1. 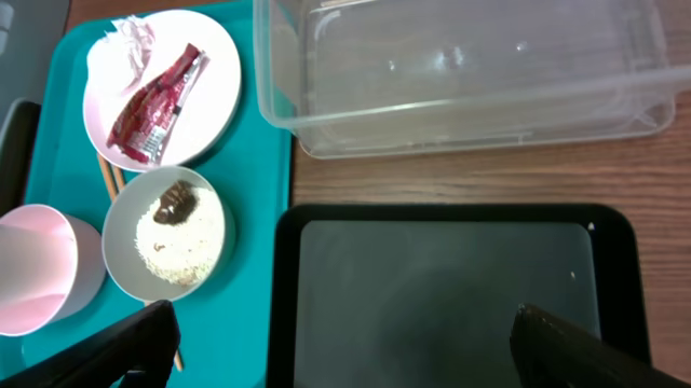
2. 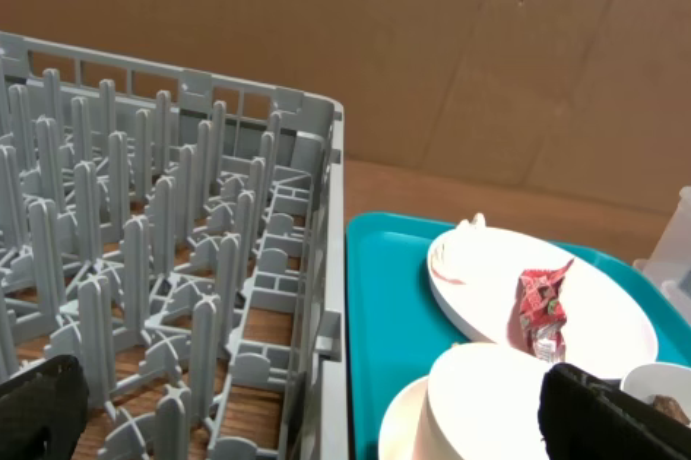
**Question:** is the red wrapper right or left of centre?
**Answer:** right

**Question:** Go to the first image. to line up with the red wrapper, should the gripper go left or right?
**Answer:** left

